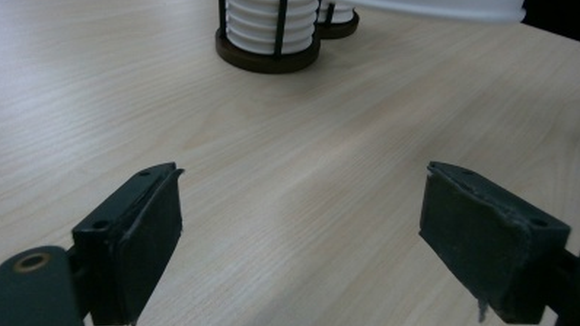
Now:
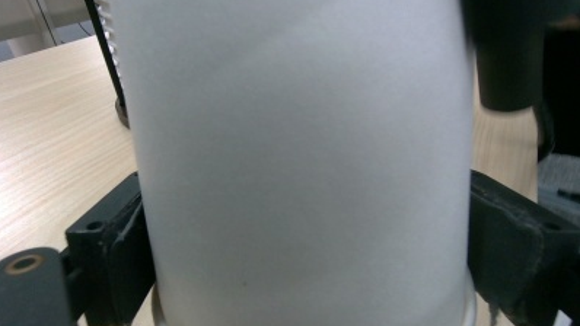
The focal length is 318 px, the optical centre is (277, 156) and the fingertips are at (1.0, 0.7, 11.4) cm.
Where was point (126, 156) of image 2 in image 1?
[220, 86]
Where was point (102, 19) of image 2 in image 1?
out of view
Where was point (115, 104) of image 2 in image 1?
[215, 34]
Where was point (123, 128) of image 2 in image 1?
[219, 60]
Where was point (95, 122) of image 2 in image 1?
[191, 51]
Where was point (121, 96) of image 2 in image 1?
[223, 27]
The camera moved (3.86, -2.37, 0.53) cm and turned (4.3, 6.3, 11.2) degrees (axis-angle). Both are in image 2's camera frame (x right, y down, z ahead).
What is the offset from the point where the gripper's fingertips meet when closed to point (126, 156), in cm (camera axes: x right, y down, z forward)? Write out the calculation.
Match in image 1: (220, 86)
Lens distortion: small
Corrected for the turn = (220, 86) rotated by (-4.3, -6.3, -11.2) degrees = (174, 125)
Shift in x = 174 - 126 = 48 px
Pixels from centre = 174 - 277 = -103 px
Depth = (focal length * move right - pixels from centre * move ahead) / shift = (318 * 3.86 - (-103) * 0.53) / 48 = (1227.48 - (-54.59)) / 48 = 1282.07 / 48 = 26.7 cm
Right of the camera = (x - centre x) * depth / focal length = (126 - 277) * 26.7 / 318 = -12.7 cm
Down from the camera = (y - centre y) * depth / focal length = (156 - 156) * 26.7 / 318 = 0.0 cm
Offset = (right, down, depth) - fingertips = (-12.7, 0.0, 26.7) - (1.0, 0.7, 11.4) = (-13.7, -0.7, 15.3) cm
Between the fingers? no
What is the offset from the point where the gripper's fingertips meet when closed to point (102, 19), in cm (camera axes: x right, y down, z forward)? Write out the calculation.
Match in image 1: out of view, so can't triangulate
Depth by eye: about 25.0 cm
Right of the camera: about -13.9 cm
Down from the camera: about -10.9 cm
Offset = (right, down, depth) - fingertips = (-13.9, -10.9, 25.0) - (1.0, 0.7, 11.4) = (-14.9, -11.6, 13.6) cm
Between the fingers? no
